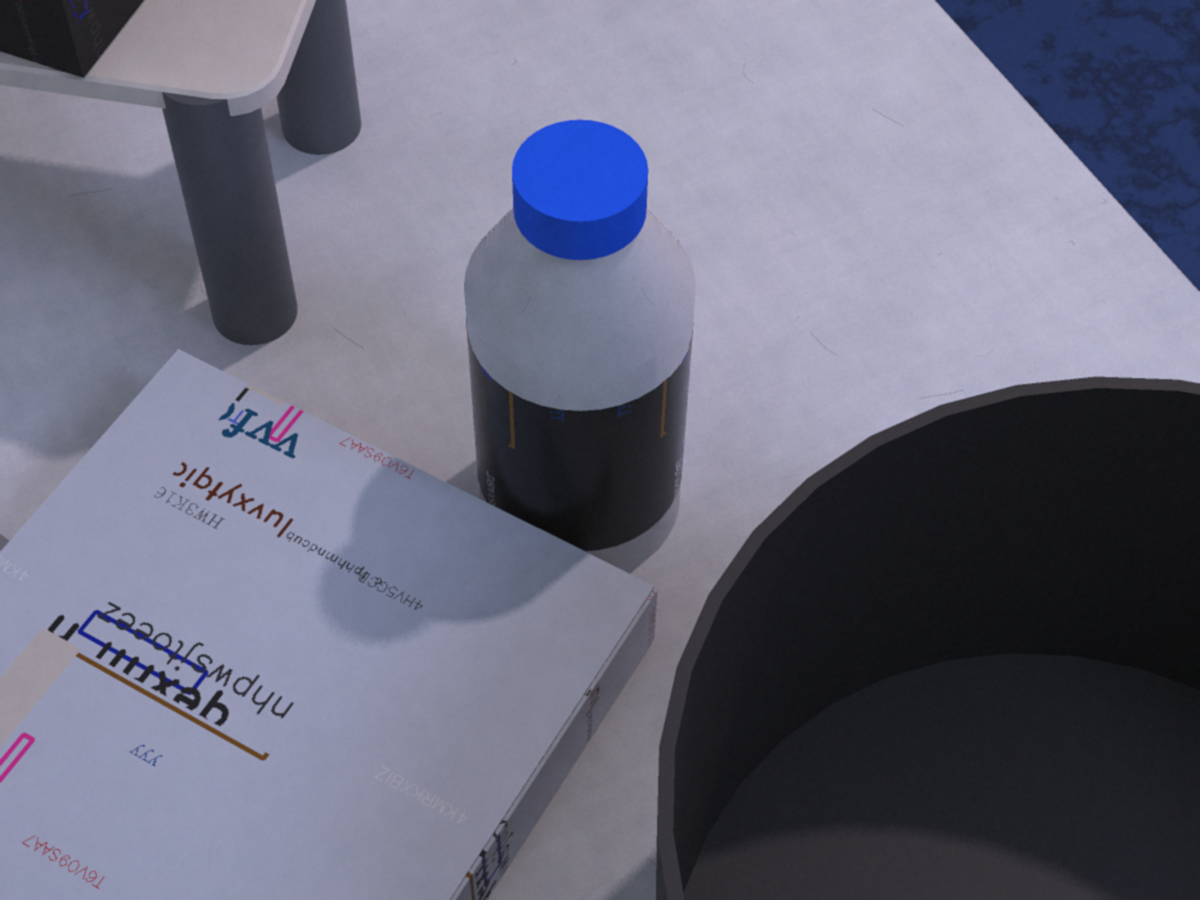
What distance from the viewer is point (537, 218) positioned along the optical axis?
438 millimetres

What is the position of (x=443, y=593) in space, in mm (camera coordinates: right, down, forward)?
(-39, 36, 500)

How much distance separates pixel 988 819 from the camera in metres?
0.490

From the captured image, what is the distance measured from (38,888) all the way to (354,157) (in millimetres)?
255

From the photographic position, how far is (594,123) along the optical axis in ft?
1.477

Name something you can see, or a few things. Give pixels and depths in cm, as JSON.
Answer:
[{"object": "bottle", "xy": [582, 347], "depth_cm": 45.6}]

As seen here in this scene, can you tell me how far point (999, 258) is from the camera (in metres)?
0.599

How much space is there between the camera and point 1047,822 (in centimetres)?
49.0

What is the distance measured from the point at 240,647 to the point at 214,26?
0.157 meters

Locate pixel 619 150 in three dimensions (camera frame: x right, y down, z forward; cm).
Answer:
(0.4, -6.6, 44.6)

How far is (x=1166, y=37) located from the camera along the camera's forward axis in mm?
1735

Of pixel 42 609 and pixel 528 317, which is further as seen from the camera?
pixel 42 609

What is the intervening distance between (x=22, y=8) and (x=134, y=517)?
0.421 ft

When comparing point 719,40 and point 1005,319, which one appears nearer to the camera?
point 1005,319

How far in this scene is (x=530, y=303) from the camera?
17.90 inches

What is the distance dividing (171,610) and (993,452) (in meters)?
0.204

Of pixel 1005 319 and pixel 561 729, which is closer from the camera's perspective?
pixel 561 729

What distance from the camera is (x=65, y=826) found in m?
0.464
